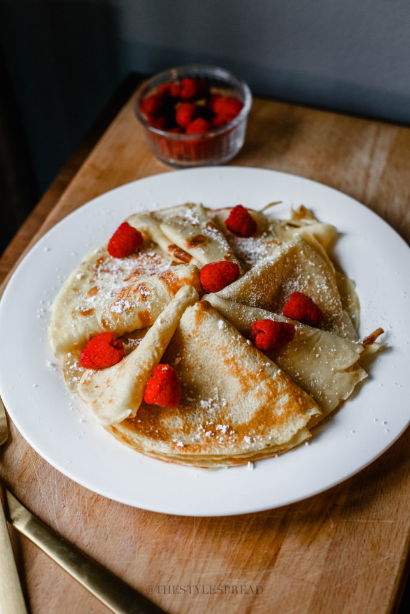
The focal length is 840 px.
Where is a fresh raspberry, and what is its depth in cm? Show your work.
Pixel: (272, 334)
Endpoints: (251, 335), (293, 332)
Size in the image = sqrt((293 - 251)^2 + (335 - 332)^2) = 42 px
True size ≈ 2.4 cm
Distance from the camera = focal length * true size / size in the image = 840 * 2.4 / 42 = 48.0 cm
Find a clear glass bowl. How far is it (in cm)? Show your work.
Pixel: (205, 141)
Endpoints: (158, 157), (239, 79)
Size in the image = sqrt((239 - 158)^2 + (157 - 79)^2) = 112 px
True size ≈ 8.4 cm
Distance from the camera = focal length * true size / size in the image = 840 * 8.4 / 112 = 63.0 cm
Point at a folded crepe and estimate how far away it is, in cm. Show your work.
Pixel: (221, 400)
Endpoints: (108, 426), (310, 397)
Size in the image = sqrt((310 - 108)^2 + (426 - 397)^2) = 204 px
True size ≈ 11.3 cm
Distance from the camera = focal length * true size / size in the image = 840 * 11.3 / 204 = 46.5 cm
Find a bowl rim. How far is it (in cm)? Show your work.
Pixel: (193, 69)
Endpoints: (134, 102), (251, 101)
Size in the image = sqrt((251 - 134)^2 + (102 - 101)^2) = 117 px
True size ≈ 8.9 cm
Distance from the camera = focal length * true size / size in the image = 840 * 8.9 / 117 = 63.9 cm
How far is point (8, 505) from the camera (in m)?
0.46
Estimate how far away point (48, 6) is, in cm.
70.5
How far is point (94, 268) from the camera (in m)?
0.54
